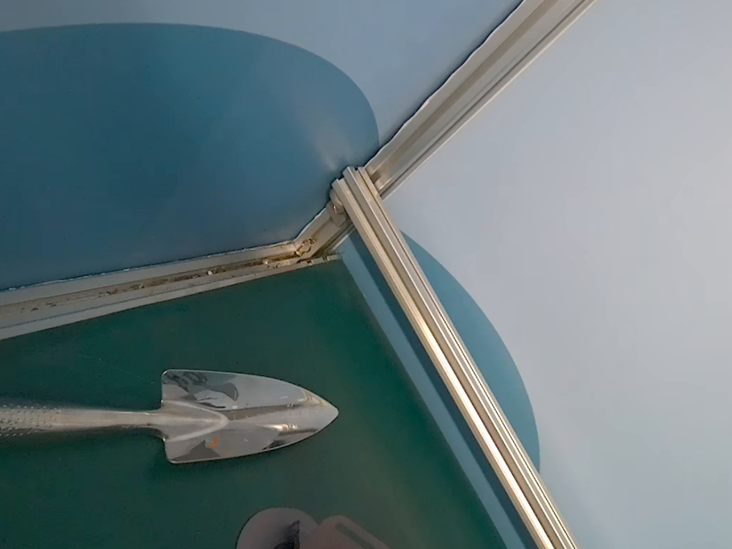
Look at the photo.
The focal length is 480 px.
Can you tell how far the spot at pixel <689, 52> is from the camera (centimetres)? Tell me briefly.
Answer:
Approximately 38.8 centimetres.
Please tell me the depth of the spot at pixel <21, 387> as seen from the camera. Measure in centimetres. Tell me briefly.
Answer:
Approximately 30.4 centimetres.
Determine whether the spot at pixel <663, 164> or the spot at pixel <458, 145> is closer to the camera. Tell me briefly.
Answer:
Closer: the spot at pixel <663, 164>
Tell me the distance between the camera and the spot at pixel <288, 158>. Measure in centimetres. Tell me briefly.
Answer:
It's about 44.3 centimetres away.
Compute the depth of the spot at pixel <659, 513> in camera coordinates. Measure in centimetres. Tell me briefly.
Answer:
Somewhere near 44.0 centimetres.
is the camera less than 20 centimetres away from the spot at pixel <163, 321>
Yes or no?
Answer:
No.
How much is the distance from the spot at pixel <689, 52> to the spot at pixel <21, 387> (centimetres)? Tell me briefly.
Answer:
Just about 52.3 centimetres.
